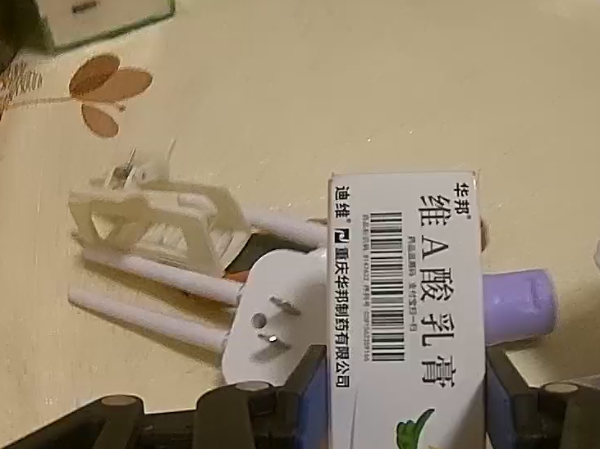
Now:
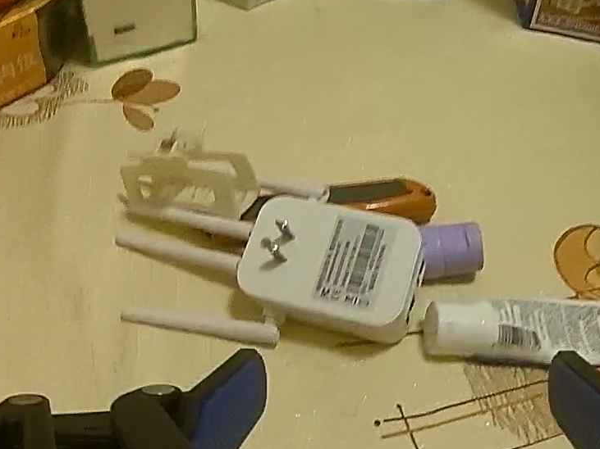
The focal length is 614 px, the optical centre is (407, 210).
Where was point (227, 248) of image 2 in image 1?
[209, 312]
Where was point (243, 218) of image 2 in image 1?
[228, 273]
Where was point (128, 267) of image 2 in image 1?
[84, 337]
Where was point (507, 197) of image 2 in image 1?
[573, 218]
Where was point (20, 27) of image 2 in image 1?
out of view
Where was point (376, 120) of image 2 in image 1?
[401, 113]
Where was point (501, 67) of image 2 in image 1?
[549, 40]
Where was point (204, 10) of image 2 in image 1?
out of view
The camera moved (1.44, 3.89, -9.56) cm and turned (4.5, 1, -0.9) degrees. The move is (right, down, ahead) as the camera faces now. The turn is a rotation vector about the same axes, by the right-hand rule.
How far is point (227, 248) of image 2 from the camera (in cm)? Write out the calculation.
Match in image 1: (209, 312)
Lens distortion: too large to triangulate
Depth ≈ 34.0 cm
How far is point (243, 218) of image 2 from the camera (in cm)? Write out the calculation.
Match in image 1: (228, 273)
Lens distortion: too large to triangulate
Depth ≈ 33.1 cm
